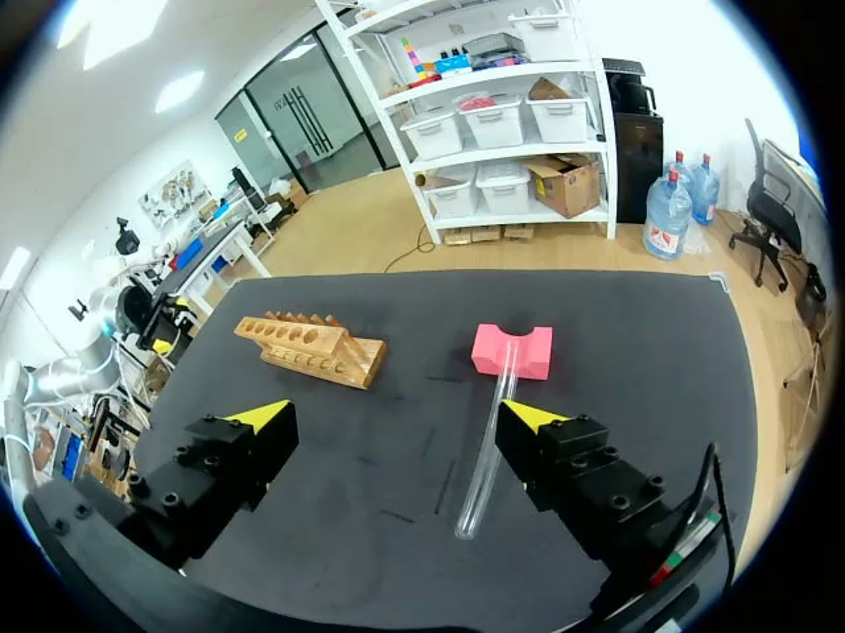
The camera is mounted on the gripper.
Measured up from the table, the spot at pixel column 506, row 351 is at 0.03m.
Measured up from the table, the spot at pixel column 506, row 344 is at 0.03m.
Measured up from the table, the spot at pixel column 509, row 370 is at 0.02m.
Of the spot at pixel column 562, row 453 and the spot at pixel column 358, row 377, the spot at pixel column 562, row 453 is higher.
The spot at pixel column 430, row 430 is 0.00m above the table.
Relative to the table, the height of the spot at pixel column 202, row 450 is 0.24m.
